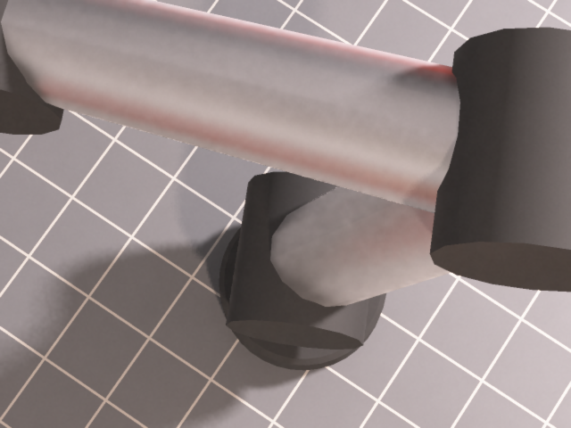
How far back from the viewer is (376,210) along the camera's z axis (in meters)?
0.741

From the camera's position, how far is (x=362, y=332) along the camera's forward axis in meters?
0.917

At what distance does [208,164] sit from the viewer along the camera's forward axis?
1054mm

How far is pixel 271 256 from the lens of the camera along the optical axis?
89.6cm

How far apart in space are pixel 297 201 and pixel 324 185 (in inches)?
0.83

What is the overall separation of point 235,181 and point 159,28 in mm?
335

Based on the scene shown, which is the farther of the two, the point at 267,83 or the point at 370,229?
the point at 370,229

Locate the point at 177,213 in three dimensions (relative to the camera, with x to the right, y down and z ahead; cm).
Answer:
(-8.3, 0.0, 104.5)

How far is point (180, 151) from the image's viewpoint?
1057 mm

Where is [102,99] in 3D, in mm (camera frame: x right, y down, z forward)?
(-99, -62, 744)

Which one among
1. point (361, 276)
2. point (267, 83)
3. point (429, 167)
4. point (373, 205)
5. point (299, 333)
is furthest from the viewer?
point (299, 333)

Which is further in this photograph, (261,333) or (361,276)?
(261,333)

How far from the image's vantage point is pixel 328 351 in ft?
3.229

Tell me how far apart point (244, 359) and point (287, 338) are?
0.279 feet

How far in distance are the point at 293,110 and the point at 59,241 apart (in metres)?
0.409

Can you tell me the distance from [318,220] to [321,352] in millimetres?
187

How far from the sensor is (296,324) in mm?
881

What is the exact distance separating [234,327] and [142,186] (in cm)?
17.1

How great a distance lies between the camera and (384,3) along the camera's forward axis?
1.088m

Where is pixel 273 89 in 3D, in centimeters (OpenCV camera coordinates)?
(-0.6, -6.2, 68.2)

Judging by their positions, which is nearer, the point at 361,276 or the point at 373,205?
the point at 373,205

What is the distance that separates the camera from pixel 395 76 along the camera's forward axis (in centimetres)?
66.2

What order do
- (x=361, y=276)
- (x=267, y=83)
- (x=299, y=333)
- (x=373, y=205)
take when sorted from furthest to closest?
(x=299, y=333) → (x=361, y=276) → (x=373, y=205) → (x=267, y=83)
